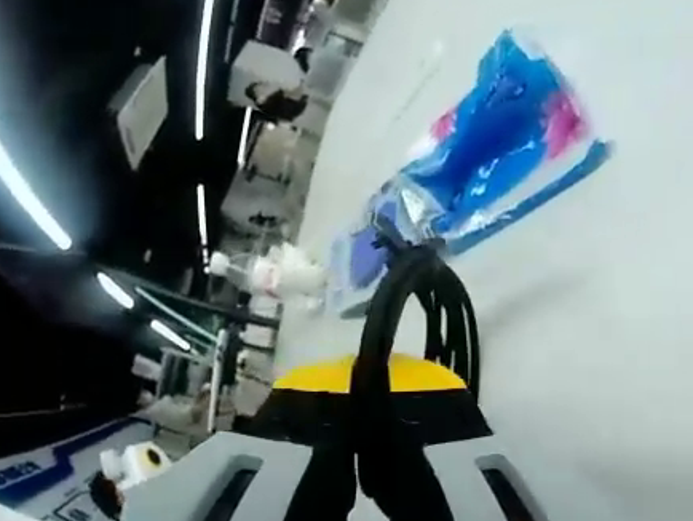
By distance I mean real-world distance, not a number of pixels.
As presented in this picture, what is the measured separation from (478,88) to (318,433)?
166 millimetres

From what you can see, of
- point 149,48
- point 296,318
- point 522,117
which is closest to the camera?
point 522,117

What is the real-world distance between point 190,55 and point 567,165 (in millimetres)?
4791

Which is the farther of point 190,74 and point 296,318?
point 190,74

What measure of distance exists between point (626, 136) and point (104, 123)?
3773 mm

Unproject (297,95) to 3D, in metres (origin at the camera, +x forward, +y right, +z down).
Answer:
(3.421, -0.563, -1.822)

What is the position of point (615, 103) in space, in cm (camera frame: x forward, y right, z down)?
(9.9, 11.6, -6.2)

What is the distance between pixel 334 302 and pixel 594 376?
1.063 ft

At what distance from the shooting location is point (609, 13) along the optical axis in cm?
9.4

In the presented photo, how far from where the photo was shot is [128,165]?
313.9cm

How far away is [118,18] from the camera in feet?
6.399

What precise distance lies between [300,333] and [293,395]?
1.792ft

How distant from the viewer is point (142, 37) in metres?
2.446

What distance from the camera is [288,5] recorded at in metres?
2.699

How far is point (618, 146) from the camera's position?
0.098m

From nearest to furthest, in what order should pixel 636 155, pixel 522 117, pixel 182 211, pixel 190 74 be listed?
pixel 636 155 < pixel 522 117 < pixel 190 74 < pixel 182 211

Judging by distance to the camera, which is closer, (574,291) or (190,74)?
(574,291)

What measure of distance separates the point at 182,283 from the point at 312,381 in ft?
19.417

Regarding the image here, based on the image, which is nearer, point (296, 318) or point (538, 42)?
point (538, 42)

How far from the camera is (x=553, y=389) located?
111 mm

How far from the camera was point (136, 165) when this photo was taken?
313.2cm

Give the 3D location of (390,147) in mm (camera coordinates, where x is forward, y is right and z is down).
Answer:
(388, 53, -135)

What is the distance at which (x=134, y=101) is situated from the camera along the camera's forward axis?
252.7cm
